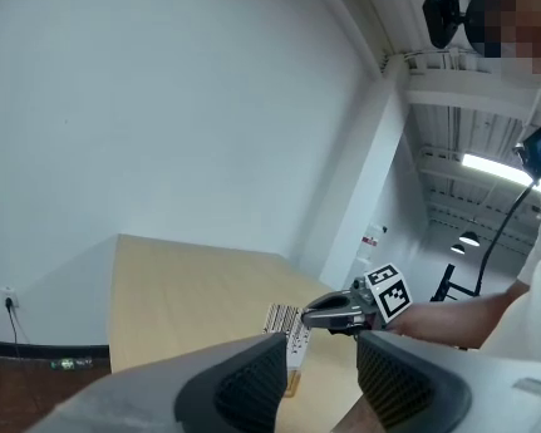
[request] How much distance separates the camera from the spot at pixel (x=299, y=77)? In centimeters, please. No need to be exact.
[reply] 100 cm
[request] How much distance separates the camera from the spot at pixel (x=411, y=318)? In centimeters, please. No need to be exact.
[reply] 27 cm
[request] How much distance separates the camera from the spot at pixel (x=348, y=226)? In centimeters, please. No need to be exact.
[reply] 137 cm
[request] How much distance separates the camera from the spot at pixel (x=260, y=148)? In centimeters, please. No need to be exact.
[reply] 104 cm
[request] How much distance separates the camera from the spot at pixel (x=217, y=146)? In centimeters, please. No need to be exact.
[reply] 92 cm
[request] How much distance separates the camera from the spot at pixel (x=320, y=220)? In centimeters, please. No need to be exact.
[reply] 142 cm
